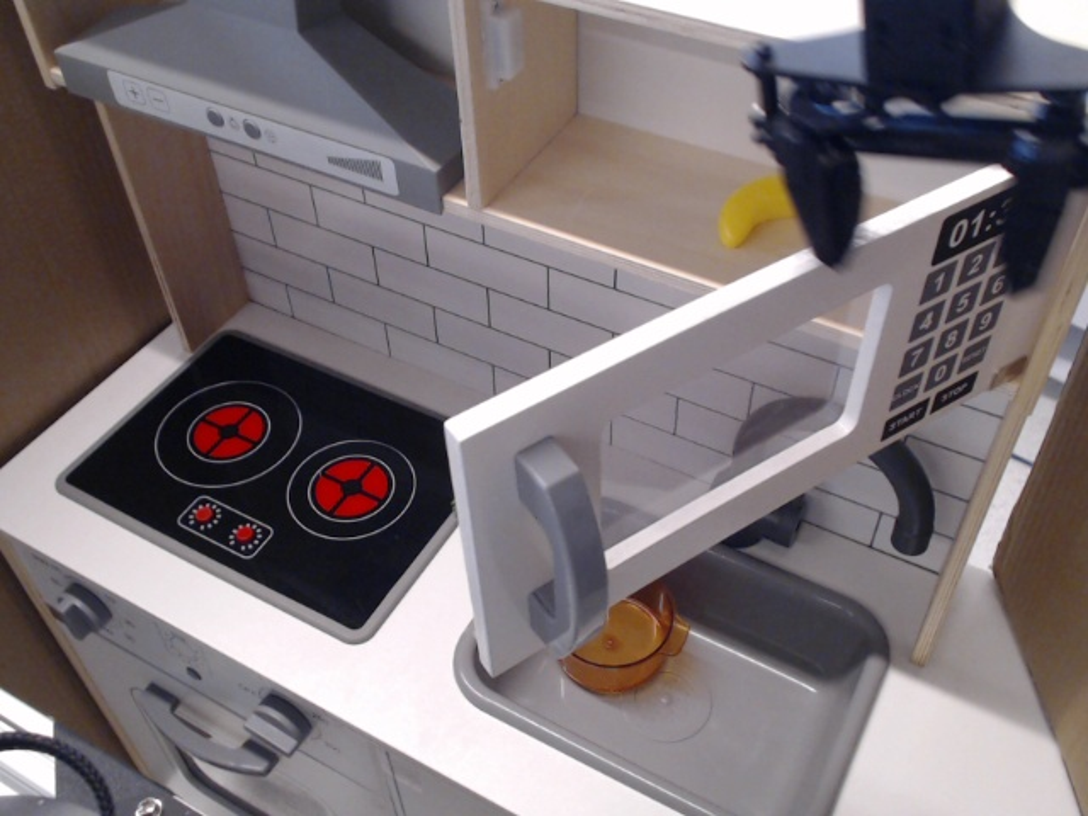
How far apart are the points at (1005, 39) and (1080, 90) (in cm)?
3.1
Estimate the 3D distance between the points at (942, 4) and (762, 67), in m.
0.06
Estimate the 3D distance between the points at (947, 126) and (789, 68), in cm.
4.6
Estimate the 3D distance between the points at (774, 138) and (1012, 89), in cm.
7.1
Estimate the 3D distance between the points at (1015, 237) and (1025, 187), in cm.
1.7
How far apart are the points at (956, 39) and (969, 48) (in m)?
0.004
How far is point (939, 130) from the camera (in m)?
0.28
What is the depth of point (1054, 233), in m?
0.28
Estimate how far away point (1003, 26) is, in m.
0.27
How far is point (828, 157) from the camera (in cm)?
29.9
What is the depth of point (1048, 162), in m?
0.26
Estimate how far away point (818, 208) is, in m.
0.31
